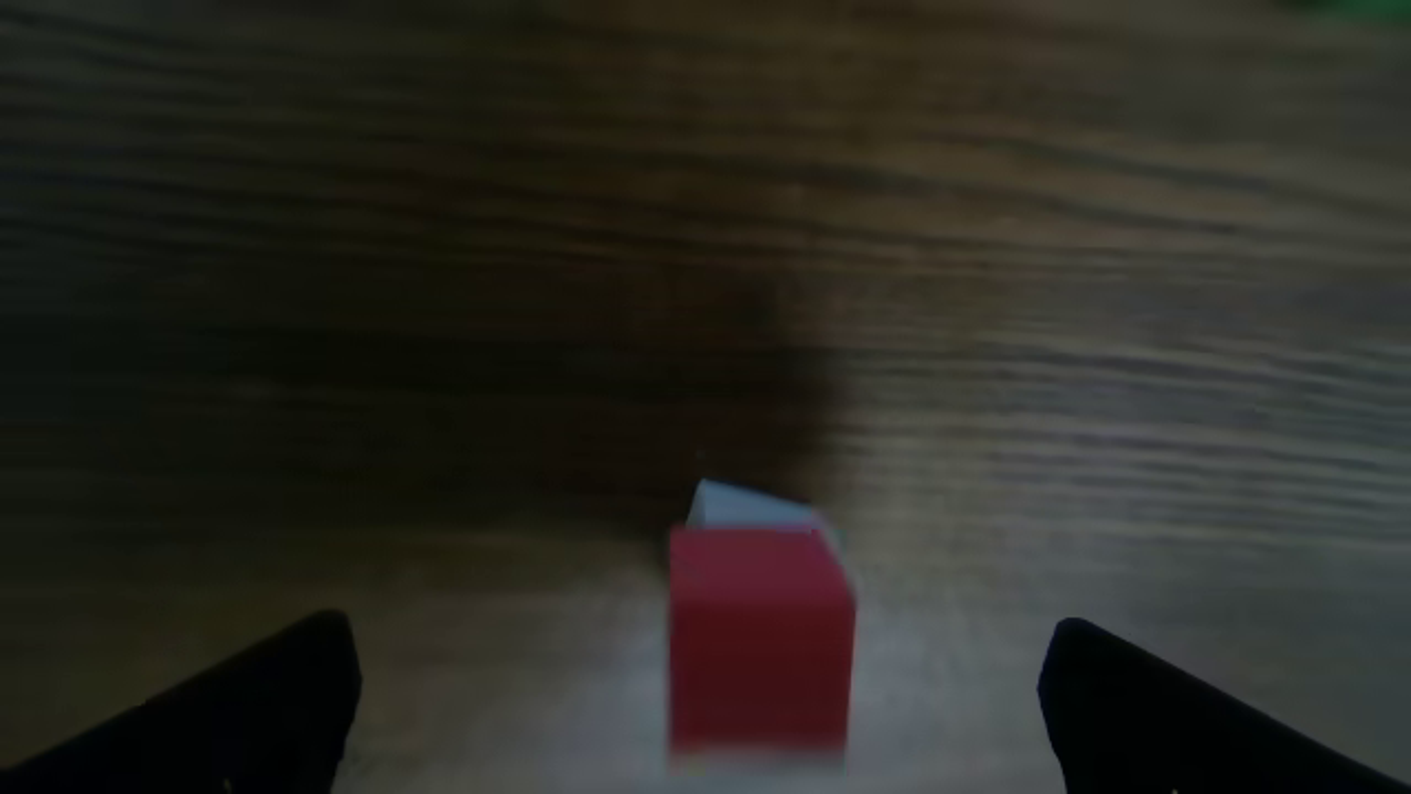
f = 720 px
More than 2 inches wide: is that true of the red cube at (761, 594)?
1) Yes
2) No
2
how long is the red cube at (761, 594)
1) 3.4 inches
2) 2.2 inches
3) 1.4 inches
3
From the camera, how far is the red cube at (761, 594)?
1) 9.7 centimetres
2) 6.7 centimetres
1
